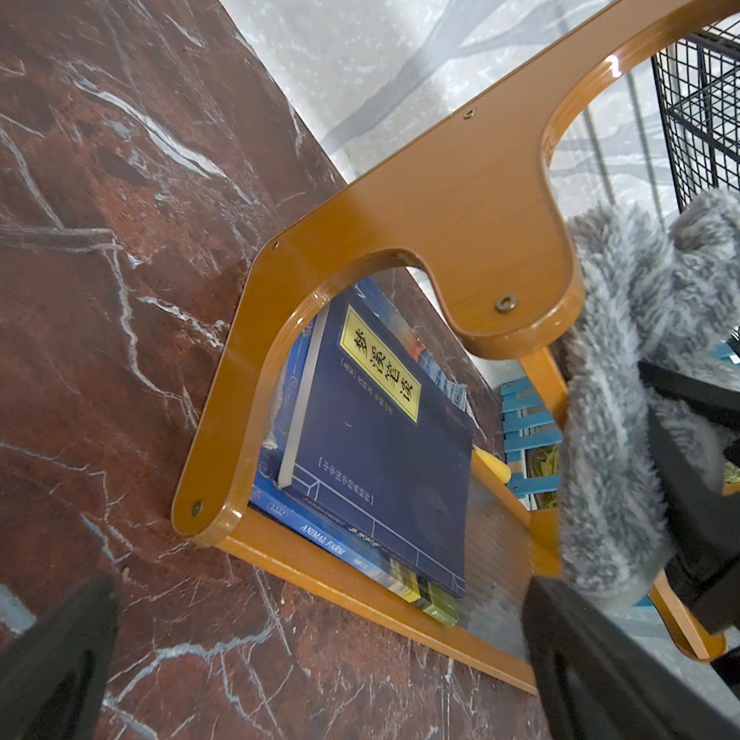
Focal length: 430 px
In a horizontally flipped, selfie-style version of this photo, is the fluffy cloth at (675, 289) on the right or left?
Left.
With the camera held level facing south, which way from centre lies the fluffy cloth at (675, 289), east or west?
West.
